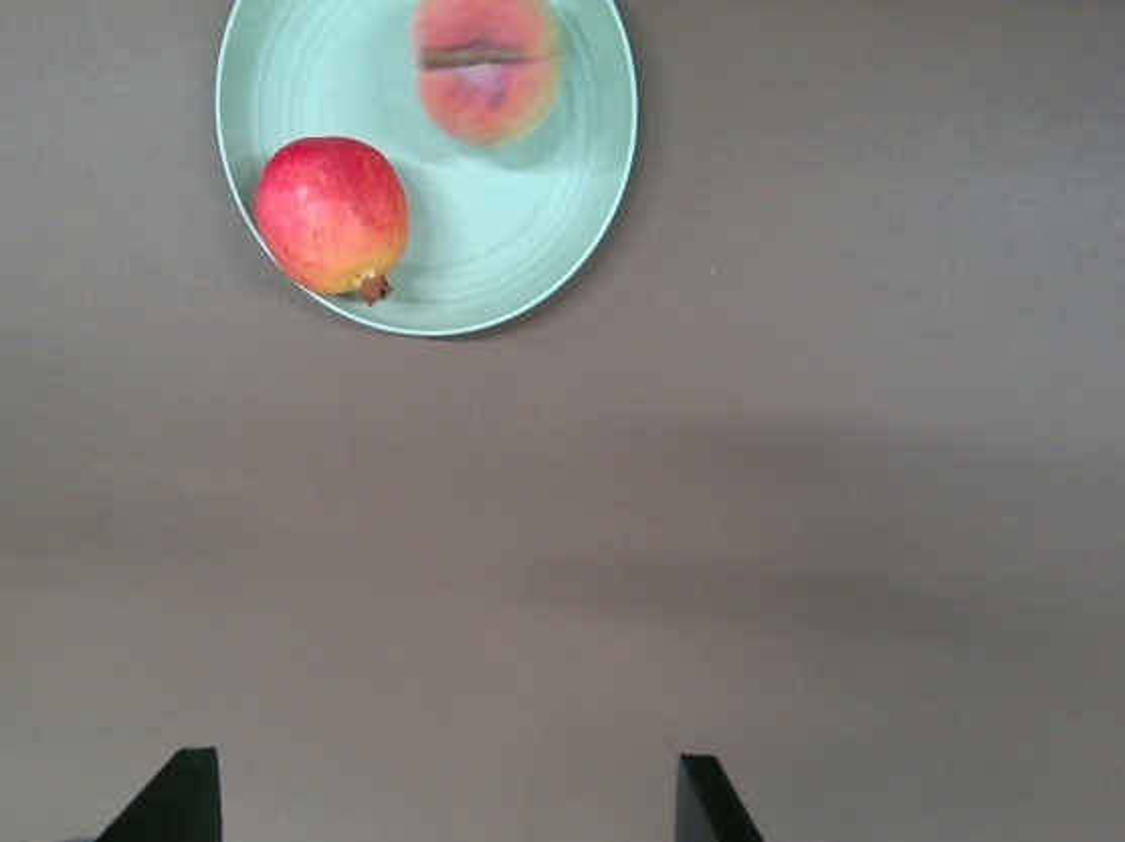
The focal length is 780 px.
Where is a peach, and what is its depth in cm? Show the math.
Location: (489, 55)
Edges: (419, 72), (560, 72)
Span in the image = 560 − 419 = 141 px
True span ≈ 6.9 cm
Distance = focal length × true span / span in the image = 780 × 6.9 / 141 = 38.2 cm
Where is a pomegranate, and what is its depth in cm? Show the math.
Location: (332, 213)
Edges: (255, 199), (409, 231)
Span in the image = √((409 − 255)² + (231 − 199)²) = 157 px
True span ≈ 7.8 cm
Distance = focal length × true span / span in the image = 780 × 7.8 / 157 = 38.8 cm
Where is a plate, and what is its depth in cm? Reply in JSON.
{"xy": [512, 217], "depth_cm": 44.8}
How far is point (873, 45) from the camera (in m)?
0.421
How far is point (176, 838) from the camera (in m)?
0.130
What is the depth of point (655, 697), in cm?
53.0
